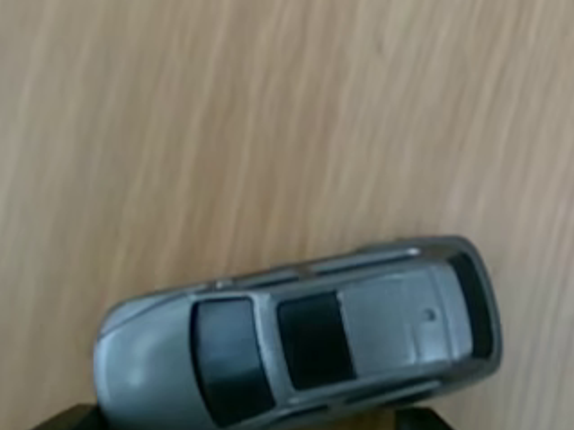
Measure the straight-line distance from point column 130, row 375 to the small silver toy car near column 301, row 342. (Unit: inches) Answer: Around 1.1 inches
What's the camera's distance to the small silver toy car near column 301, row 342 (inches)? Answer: Around 4.2 inches
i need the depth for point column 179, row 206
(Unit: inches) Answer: Around 4.7 inches
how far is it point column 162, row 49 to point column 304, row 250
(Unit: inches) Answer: Around 1.6 inches
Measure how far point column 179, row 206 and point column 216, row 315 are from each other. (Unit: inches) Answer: Around 0.9 inches
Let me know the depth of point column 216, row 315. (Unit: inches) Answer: Around 4.3 inches
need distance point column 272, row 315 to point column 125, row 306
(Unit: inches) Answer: Around 1.0 inches
